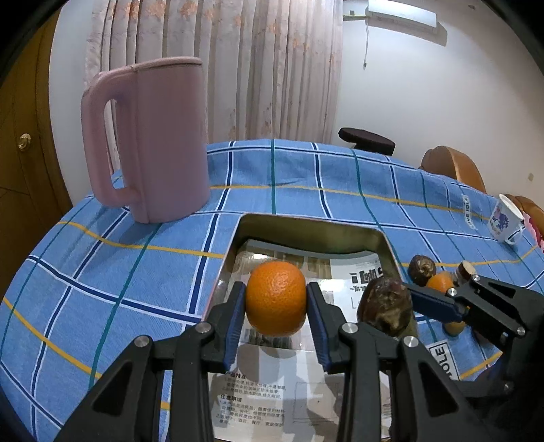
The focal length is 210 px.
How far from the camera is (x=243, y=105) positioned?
3.512ft

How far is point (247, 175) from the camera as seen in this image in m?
0.346

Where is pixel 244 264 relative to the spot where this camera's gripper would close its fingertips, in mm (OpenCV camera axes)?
(-29, -5, 78)

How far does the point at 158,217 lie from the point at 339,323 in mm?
256

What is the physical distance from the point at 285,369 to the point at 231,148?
0.351 metres

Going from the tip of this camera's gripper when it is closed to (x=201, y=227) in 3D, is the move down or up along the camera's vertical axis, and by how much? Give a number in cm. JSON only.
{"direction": "up", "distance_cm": 4.3}

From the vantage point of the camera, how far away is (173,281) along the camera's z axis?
18.4 cm

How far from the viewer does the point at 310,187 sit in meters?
0.337

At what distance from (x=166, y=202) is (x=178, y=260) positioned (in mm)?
89

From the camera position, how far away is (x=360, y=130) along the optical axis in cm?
202.4

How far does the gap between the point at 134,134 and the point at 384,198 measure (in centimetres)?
40.0

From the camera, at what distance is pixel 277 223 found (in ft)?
0.689

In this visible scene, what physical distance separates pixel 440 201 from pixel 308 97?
181.3 cm

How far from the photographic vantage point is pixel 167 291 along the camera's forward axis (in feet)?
0.569

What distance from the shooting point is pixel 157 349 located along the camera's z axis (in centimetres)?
6.4

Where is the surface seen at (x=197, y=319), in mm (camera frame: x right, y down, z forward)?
(-65, 71, 158)

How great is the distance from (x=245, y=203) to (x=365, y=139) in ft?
6.294

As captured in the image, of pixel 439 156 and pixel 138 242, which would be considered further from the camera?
pixel 439 156

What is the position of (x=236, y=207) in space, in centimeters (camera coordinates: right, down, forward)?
(-5.3, -3.9, 29.4)

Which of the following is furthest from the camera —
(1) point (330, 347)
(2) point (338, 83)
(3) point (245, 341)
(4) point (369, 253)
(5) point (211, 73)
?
(2) point (338, 83)

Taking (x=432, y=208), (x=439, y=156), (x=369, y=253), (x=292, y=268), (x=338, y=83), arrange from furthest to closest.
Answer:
(x=338, y=83), (x=439, y=156), (x=432, y=208), (x=369, y=253), (x=292, y=268)

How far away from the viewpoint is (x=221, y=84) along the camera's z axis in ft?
2.901

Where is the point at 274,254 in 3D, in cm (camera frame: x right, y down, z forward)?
(0.0, 2.1, 22.1)

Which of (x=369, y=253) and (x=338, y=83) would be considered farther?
(x=338, y=83)

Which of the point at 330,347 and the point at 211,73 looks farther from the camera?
the point at 211,73

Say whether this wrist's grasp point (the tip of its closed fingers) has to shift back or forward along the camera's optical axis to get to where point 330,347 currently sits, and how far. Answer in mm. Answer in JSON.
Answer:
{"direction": "back", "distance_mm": 61}

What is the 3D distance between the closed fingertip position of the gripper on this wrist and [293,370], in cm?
6.8
